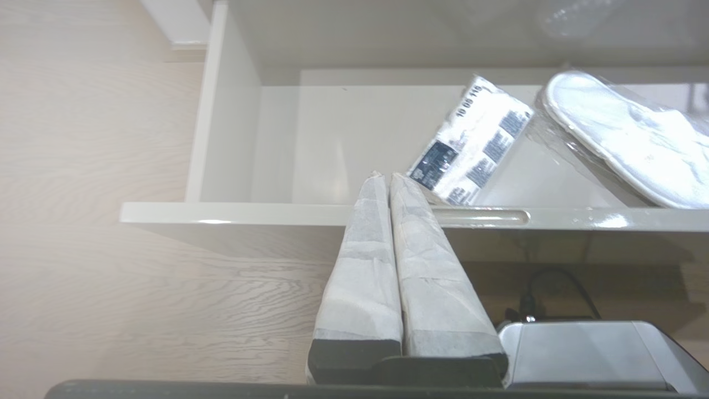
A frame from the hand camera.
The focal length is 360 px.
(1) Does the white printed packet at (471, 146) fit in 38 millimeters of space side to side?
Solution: No
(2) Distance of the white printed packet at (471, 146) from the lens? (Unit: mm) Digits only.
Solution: 482
